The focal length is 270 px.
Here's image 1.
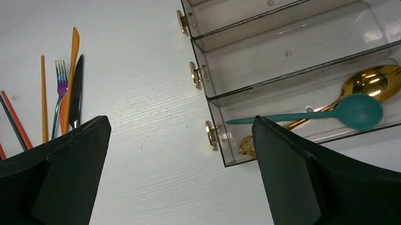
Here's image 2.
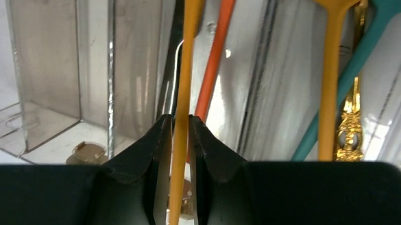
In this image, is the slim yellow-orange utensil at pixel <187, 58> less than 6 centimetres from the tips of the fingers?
Yes.
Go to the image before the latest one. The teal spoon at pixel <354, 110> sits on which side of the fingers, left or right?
Right.
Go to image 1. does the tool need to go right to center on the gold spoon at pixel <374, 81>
Yes.
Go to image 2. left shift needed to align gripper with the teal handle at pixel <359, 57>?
No.
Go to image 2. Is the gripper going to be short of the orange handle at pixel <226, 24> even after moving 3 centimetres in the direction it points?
Yes.
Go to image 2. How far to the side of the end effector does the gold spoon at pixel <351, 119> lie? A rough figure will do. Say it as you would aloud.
Ten centimetres to the right.
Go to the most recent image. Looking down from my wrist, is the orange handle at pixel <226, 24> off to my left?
No.
